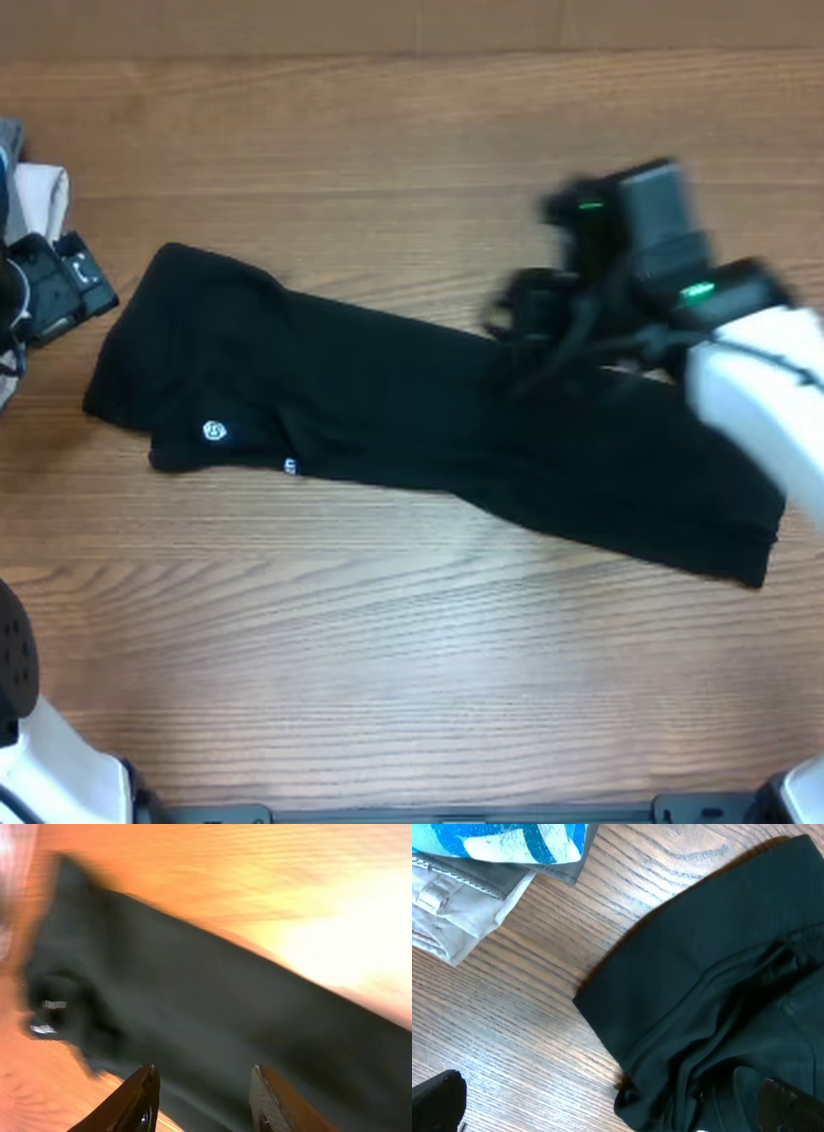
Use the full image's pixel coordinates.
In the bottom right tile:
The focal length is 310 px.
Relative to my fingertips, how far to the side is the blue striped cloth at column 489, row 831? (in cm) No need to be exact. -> Left 4 cm.
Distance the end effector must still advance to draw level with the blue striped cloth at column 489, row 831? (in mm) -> 53 mm.
